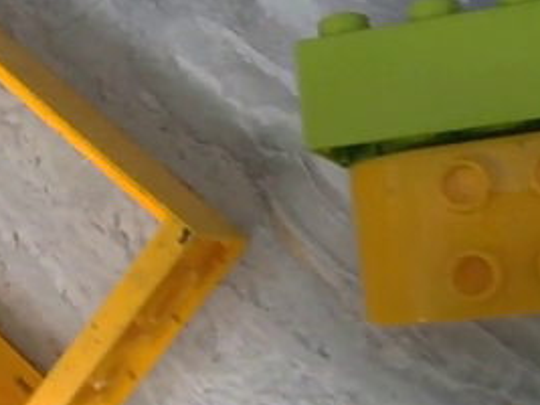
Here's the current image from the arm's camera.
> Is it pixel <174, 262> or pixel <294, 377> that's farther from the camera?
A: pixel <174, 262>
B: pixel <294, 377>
B
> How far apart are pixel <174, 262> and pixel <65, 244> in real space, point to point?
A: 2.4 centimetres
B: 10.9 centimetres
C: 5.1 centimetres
C
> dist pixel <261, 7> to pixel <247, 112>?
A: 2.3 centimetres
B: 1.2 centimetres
A
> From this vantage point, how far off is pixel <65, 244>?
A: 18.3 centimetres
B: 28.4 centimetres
A
